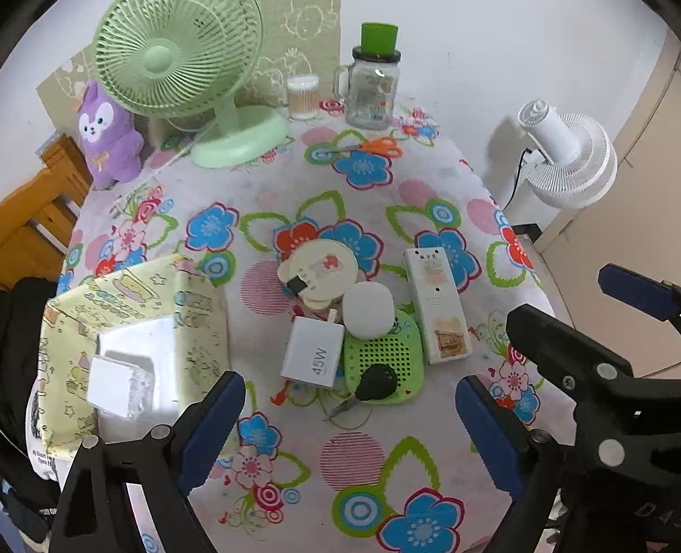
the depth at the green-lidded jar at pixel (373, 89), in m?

Roughly 0.352m.

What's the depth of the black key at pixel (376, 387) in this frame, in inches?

It's 8.9in away.

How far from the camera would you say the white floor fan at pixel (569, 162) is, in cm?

It's about 45.6cm away.

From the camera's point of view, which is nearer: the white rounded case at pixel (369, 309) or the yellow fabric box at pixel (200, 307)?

The nearer one is the yellow fabric box.

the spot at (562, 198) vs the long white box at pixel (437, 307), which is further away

The spot at (562, 198) is farther.

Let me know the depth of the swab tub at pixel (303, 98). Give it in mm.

It's about 402mm away.

